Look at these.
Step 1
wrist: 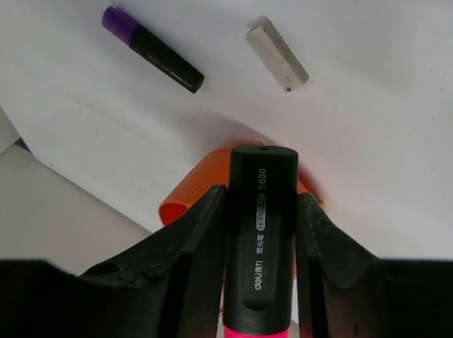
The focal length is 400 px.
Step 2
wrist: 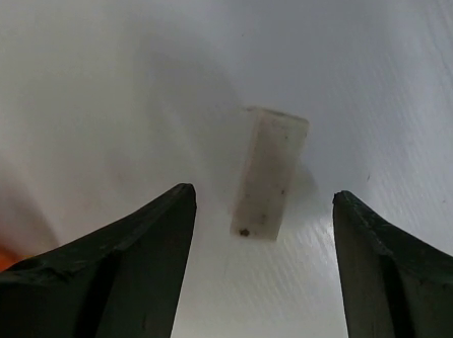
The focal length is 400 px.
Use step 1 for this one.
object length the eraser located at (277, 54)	2 inches
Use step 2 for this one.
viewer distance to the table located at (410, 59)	6 inches
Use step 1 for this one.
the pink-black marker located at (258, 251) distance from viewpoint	6 inches
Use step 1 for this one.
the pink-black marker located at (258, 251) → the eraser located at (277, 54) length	7 inches
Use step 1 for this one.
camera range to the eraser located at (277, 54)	11 inches
